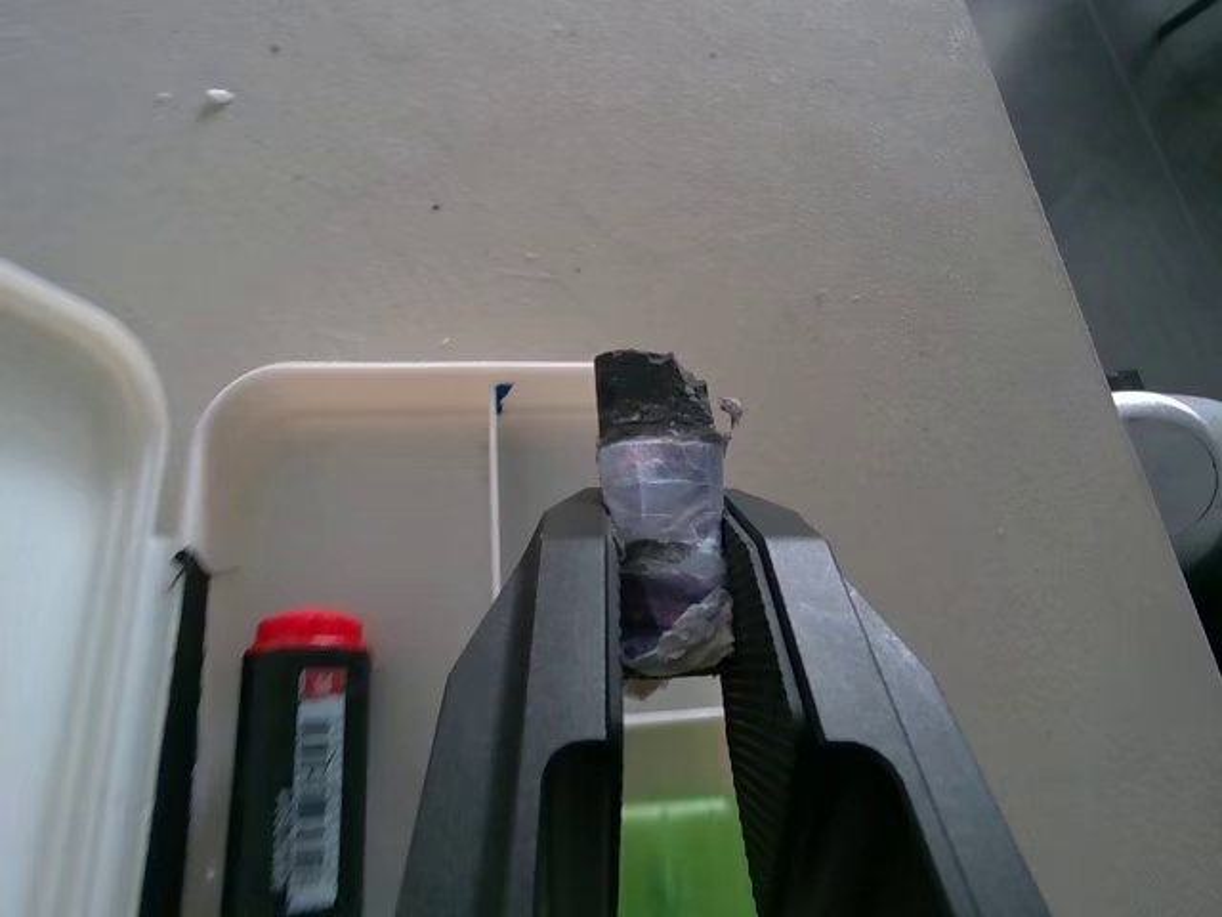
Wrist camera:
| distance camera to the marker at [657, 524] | 8.7 centimetres |
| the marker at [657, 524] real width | 1.3 centimetres |
